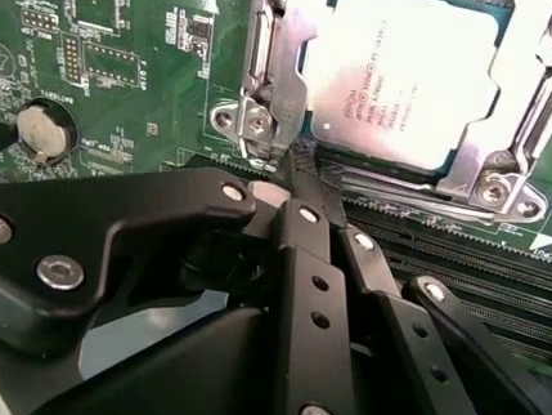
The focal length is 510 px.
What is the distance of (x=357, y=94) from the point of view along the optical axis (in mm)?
136

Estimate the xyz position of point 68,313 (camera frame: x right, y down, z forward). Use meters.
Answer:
(-0.027, 0.014, 0.066)

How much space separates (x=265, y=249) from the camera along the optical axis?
11.2 cm

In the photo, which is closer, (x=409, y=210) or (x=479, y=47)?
(x=479, y=47)

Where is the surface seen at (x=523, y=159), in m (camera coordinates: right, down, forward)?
(0.065, -0.013, 0.136)

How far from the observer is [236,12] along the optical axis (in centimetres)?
14.2

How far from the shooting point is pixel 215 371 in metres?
0.072

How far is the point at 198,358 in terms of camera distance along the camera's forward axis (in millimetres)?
73

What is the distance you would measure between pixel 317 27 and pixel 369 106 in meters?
0.025

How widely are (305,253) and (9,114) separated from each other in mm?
144

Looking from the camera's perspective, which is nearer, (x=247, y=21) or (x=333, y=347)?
(x=333, y=347)

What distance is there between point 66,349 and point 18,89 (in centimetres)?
14.1

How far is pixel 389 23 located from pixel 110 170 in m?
0.113

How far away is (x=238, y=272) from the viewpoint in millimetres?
112

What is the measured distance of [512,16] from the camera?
117 mm

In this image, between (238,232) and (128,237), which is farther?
(238,232)

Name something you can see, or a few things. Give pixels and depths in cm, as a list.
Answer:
- dull silver-grey cpu (411, 74): 12.9 cm
- shiny silvery cpu cover (281, 34): 13.5 cm

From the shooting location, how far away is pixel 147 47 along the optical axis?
15.6 cm
